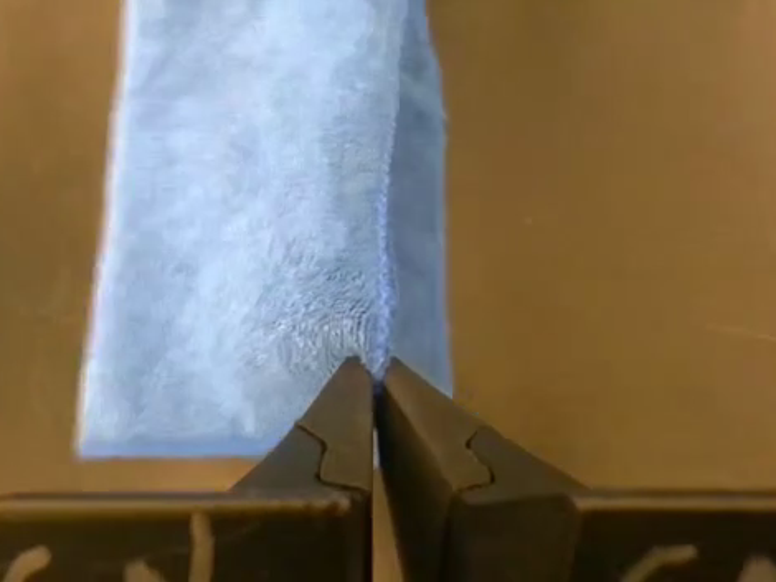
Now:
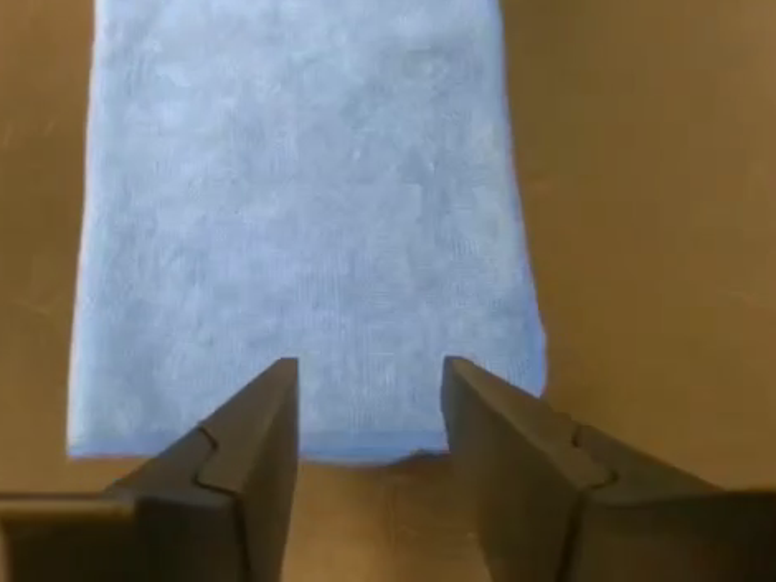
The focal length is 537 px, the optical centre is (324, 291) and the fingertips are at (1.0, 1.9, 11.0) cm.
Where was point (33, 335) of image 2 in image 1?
[42, 343]
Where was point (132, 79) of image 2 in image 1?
[152, 107]
